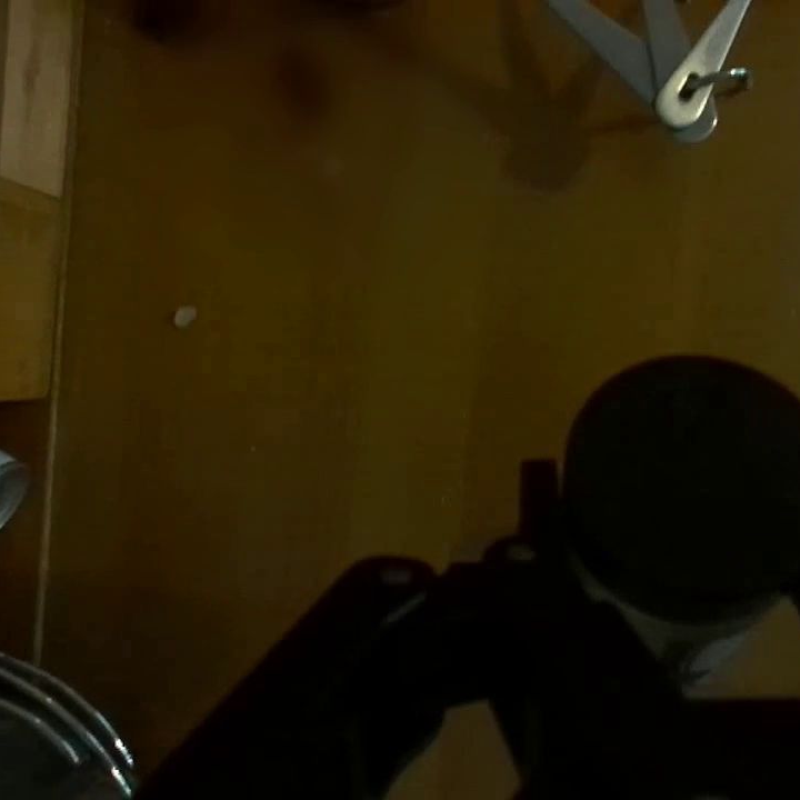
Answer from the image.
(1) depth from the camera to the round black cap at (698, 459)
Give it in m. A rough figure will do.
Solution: 0.13 metres
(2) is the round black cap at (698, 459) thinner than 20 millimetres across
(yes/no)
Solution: no
